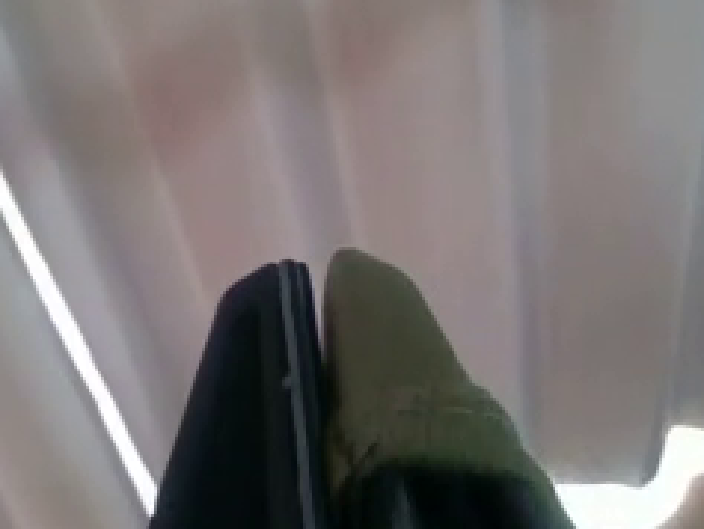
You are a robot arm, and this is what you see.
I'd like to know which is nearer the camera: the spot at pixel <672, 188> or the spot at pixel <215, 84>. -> The spot at pixel <215, 84>
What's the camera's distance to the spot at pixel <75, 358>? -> Roughly 0.690 m
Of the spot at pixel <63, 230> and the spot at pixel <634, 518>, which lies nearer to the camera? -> The spot at pixel <63, 230>
